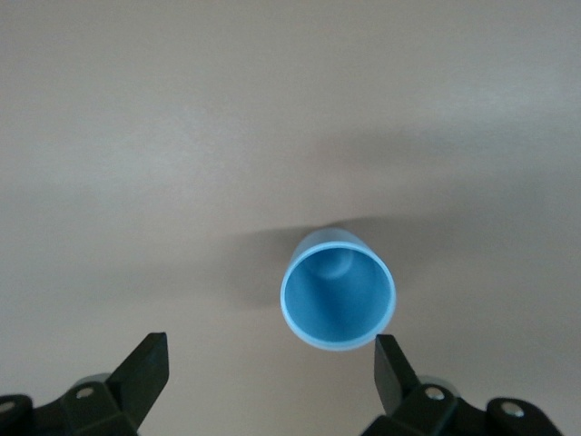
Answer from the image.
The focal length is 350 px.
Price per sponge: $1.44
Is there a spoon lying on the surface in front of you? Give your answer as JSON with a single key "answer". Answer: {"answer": "no"}
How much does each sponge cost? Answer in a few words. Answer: $1.44 per sponge
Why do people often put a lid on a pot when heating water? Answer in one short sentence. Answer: A lid keeps heat in, so the water boils sooner.
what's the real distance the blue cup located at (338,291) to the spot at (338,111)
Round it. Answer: 16 cm
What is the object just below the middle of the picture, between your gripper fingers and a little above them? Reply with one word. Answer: Cup
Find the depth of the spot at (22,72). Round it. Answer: 31 cm
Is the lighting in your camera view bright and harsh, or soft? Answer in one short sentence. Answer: The lighting is soft, with faint, blurry shadows on the surface.
